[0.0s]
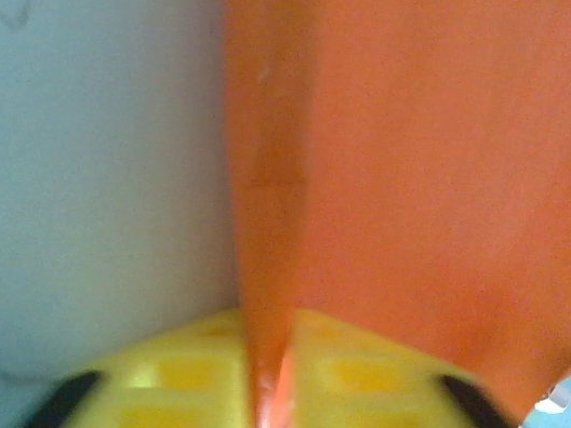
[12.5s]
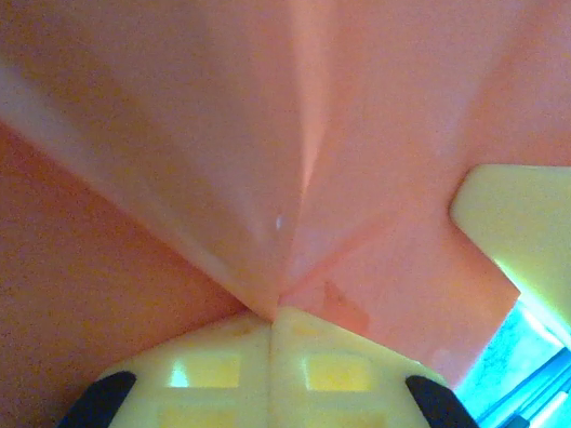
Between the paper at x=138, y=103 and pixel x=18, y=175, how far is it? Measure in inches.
0.8
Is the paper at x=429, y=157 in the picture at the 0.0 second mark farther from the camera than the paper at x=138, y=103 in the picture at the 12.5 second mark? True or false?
true
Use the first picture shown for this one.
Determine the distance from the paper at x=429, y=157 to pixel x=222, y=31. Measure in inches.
2.2
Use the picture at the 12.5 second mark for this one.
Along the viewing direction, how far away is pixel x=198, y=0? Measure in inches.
2.6
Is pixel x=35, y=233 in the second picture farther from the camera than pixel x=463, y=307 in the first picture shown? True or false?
false
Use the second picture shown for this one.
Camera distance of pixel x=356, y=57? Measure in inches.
3.6
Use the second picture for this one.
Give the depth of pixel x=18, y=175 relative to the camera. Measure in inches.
2.3
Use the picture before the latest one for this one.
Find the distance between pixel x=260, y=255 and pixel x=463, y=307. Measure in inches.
2.9
